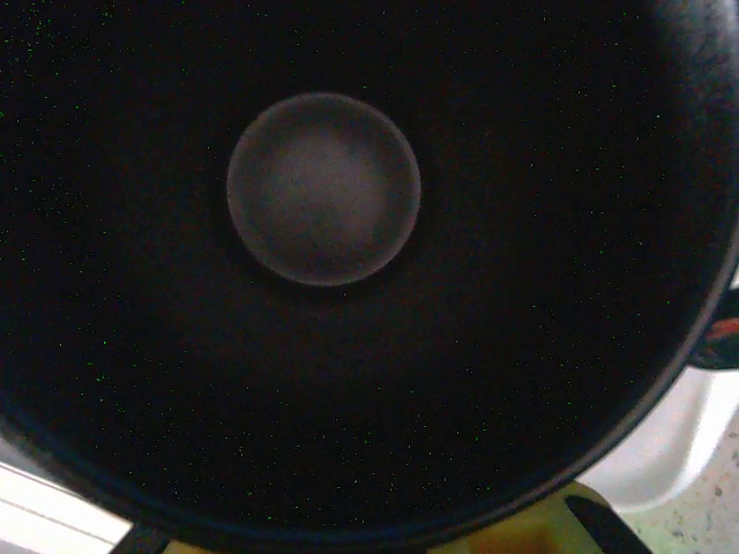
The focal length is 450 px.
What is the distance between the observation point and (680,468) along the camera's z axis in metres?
0.166

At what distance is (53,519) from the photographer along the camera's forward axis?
0.469 feet

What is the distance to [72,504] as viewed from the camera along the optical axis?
0.144 m

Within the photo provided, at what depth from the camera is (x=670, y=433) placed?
168 millimetres

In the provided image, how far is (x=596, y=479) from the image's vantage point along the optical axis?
16.3 centimetres

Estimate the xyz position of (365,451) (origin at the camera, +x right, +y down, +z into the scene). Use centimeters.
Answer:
(-0.1, 2.5, 6.5)

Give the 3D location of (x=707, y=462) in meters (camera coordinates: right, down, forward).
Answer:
(0.124, 0.067, 0.165)

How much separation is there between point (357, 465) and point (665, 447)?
0.520ft

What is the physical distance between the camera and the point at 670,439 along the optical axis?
16.8cm

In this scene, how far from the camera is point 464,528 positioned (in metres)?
0.048

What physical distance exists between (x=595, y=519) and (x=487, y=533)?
14mm

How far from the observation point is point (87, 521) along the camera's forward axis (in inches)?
5.70

